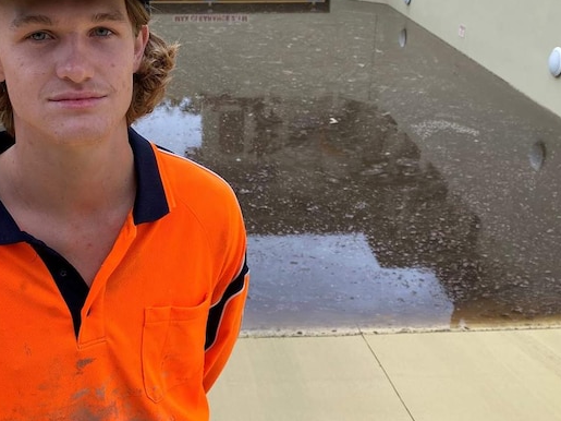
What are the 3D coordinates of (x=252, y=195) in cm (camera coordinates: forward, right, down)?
(487, -20, -10)

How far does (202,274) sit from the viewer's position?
134cm

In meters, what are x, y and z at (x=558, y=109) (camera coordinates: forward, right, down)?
(6.83, 2.65, -0.97)

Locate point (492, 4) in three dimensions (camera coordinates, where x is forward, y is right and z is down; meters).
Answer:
(8.28, 2.47, -2.41)

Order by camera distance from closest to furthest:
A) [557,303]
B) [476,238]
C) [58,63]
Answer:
[58,63] → [557,303] → [476,238]

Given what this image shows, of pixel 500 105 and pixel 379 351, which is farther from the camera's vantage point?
pixel 500 105

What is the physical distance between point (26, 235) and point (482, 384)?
2.40 meters

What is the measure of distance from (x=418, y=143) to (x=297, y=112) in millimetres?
1268

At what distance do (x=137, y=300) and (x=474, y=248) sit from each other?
11.2 ft

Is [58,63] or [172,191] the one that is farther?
[172,191]

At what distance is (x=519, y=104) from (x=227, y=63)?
10.9ft

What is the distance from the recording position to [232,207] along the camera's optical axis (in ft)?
4.62

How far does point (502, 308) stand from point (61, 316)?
2983 mm

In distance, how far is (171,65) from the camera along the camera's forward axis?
1.57 m

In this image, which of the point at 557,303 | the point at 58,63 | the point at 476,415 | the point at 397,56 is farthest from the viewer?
the point at 397,56

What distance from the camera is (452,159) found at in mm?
5696

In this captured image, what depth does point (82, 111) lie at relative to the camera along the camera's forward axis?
112 centimetres

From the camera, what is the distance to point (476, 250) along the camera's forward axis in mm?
4288

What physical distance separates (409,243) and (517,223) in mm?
831

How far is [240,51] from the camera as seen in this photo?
885cm

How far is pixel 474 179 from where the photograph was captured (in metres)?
5.33

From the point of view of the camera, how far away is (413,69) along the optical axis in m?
8.34
